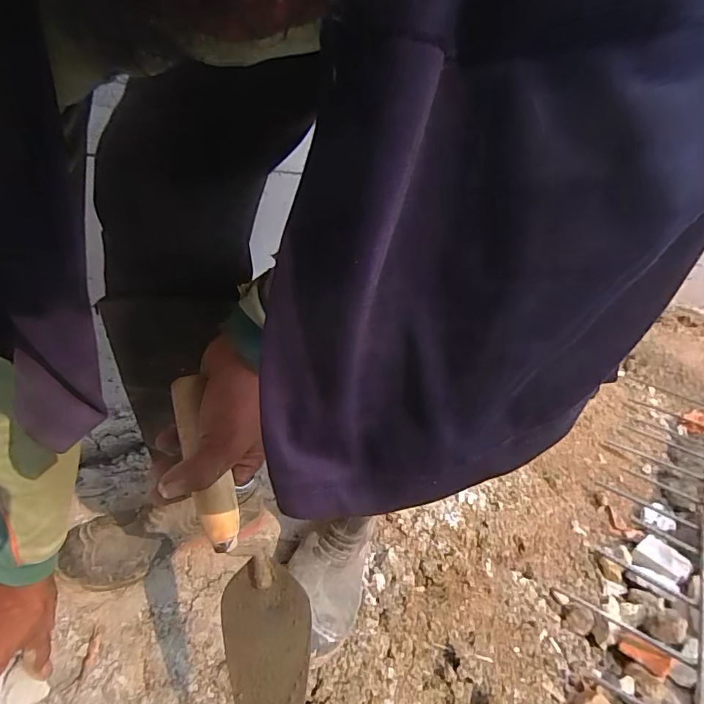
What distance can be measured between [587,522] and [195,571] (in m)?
1.002

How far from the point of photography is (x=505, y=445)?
193 mm

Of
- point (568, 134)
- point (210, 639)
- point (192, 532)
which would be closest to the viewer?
point (568, 134)

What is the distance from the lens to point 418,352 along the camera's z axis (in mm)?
179

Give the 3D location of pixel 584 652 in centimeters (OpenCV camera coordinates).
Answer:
(43.1, 56.0, 86.2)

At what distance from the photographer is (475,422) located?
0.183 m

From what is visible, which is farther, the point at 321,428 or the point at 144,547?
the point at 144,547

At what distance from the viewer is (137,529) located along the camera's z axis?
591 millimetres

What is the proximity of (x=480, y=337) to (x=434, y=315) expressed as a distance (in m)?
0.018

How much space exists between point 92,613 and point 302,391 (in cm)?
54.7

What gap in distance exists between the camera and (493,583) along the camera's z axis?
2.739 ft

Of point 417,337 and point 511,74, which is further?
point 417,337

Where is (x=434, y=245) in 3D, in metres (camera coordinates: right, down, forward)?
(0.028, -0.037, 0.172)

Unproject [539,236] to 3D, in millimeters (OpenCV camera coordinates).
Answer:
(57, -35, 151)

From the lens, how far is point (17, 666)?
0.442 metres

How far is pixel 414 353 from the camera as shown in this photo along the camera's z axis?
180 millimetres

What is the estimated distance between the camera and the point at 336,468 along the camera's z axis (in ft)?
0.660

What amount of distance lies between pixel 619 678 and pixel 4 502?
40.34 inches

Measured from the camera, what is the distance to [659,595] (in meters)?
1.001

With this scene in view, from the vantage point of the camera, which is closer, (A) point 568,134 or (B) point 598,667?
(A) point 568,134

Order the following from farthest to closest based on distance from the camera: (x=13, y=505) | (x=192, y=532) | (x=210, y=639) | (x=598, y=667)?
1. (x=598, y=667)
2. (x=192, y=532)
3. (x=210, y=639)
4. (x=13, y=505)

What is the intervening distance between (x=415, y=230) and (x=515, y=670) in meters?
0.858

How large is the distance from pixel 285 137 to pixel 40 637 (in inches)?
23.68
